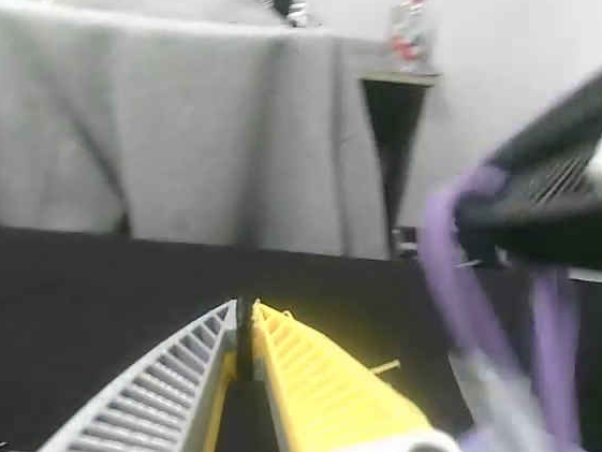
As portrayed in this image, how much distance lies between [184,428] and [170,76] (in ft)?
1.694

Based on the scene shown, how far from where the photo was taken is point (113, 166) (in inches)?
22.67

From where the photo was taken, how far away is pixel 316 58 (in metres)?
0.542

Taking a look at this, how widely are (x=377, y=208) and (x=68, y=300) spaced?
0.349m

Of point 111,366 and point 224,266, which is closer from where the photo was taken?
point 111,366

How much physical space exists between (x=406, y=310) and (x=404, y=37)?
1389 mm

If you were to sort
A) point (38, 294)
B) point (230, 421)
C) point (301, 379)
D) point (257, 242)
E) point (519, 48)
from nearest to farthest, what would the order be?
point (301, 379)
point (230, 421)
point (38, 294)
point (257, 242)
point (519, 48)

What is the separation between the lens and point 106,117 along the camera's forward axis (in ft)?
1.829

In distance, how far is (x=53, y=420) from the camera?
0.327 metres

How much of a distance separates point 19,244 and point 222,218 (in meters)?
0.217

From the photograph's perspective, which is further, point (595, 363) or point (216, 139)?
point (216, 139)

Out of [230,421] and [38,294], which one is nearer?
[230,421]

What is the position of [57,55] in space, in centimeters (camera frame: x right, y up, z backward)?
(-27.0, 18.9, -53.7)

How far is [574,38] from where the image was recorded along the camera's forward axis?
129.1 cm

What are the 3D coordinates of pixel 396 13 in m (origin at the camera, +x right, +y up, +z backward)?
(0.316, 0.703, -1.616)

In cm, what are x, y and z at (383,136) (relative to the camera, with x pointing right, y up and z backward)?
(28.6, 30.8, -168.6)

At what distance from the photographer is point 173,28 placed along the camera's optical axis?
0.529 metres

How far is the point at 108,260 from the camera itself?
50.3 centimetres

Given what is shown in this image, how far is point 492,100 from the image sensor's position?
157.5 cm

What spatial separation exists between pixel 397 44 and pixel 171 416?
5.663ft

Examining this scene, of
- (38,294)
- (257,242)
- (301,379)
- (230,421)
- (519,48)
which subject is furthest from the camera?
(519,48)

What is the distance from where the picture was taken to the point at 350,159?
57.9 centimetres
